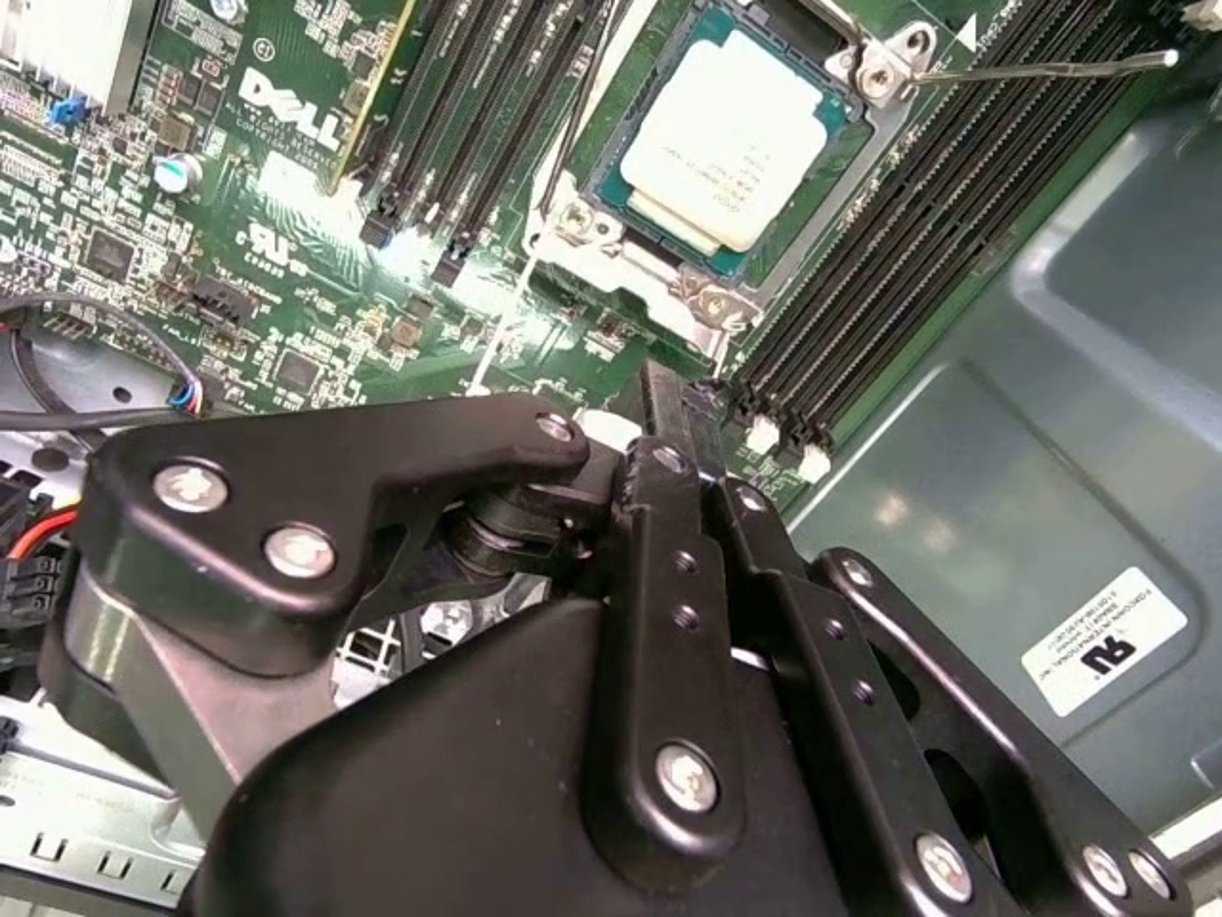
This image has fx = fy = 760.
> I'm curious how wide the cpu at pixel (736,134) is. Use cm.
Probably around 4.3 cm.
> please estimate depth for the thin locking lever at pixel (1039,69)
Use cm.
Depth: 14.9 cm.
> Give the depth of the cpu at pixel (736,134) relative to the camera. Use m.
0.192 m.
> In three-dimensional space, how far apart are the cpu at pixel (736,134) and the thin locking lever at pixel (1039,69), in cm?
It's about 6.8 cm.
